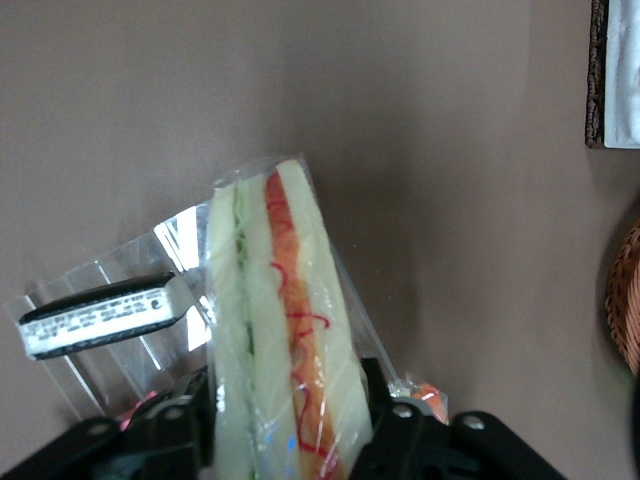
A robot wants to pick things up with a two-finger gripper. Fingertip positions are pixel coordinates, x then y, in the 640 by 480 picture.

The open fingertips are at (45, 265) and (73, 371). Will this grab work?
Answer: Yes

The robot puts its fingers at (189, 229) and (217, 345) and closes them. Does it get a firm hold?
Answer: No

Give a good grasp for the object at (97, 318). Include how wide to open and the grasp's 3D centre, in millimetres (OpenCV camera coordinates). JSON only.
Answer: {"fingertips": [[110, 262], [137, 344]], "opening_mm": 52, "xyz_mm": [-119, 38, 227]}

